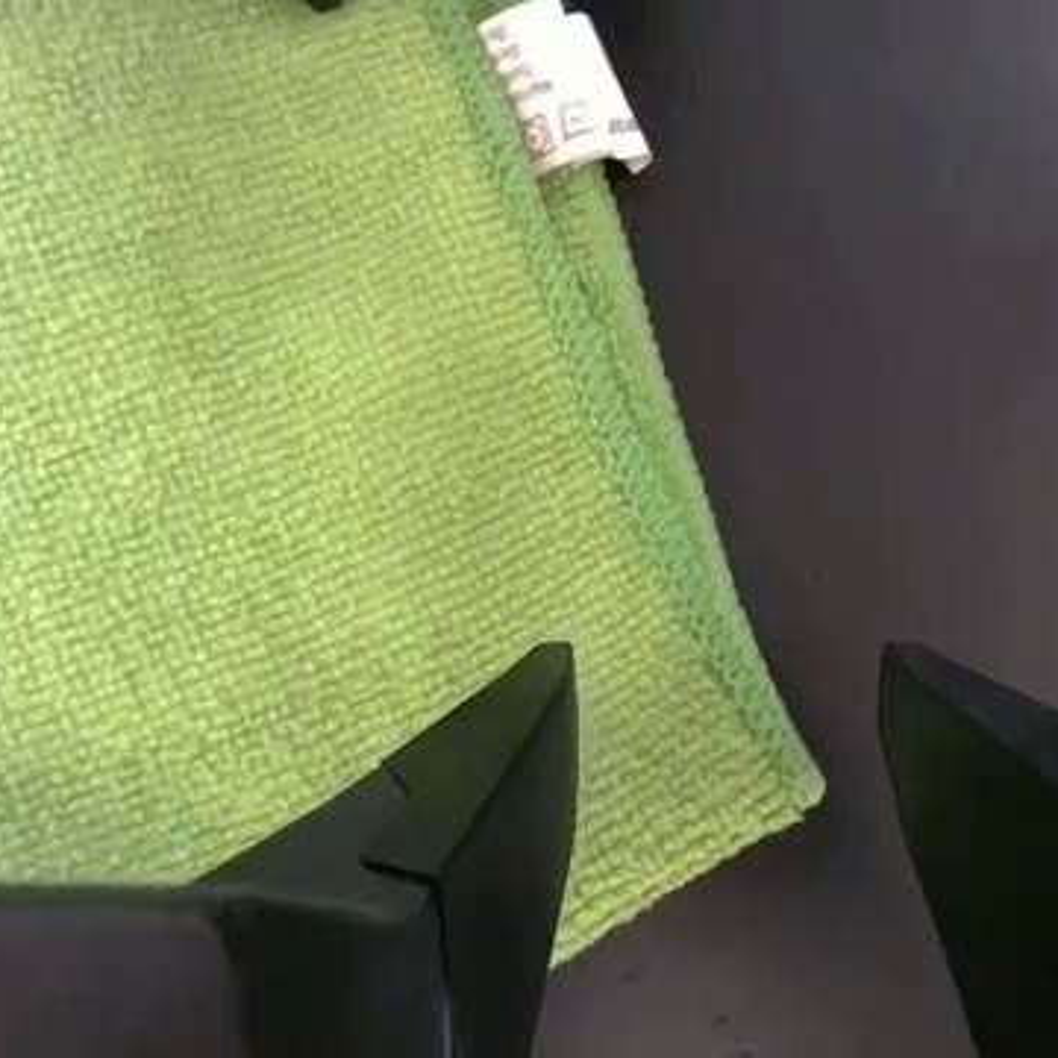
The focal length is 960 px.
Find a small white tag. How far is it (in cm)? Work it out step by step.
Location: (571, 107)
Endpoints: (516, 114), (611, 75)
Apparent size = √((611 − 516)² + (114 − 75)²) = 103 px
Physical size ≈ 1.5 cm
Depth = focal length × physical size / apparent size = 960 × 1.5 / 103 = 14.0 cm
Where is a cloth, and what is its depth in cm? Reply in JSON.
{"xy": [192, 445], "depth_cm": 12.2}
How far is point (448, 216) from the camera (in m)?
0.13
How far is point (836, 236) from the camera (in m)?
0.14
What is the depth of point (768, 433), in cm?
14.1
